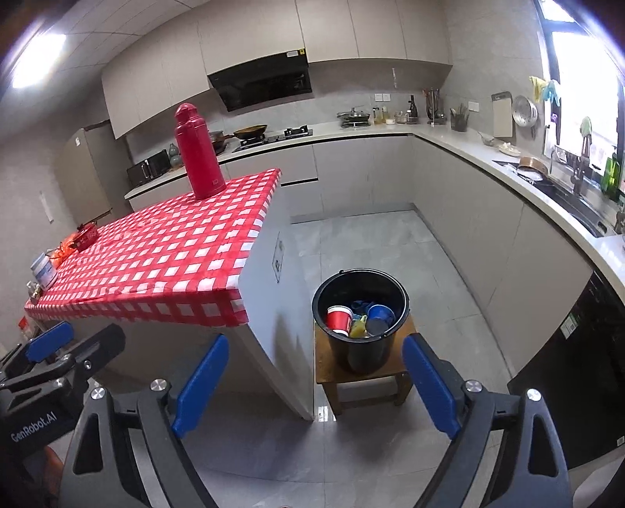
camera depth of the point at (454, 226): 1.387 metres
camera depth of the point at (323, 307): 0.629 metres
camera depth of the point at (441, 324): 1.216 metres
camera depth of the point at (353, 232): 2.058 metres
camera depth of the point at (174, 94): 1.537 metres
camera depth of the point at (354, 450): 0.801 metres
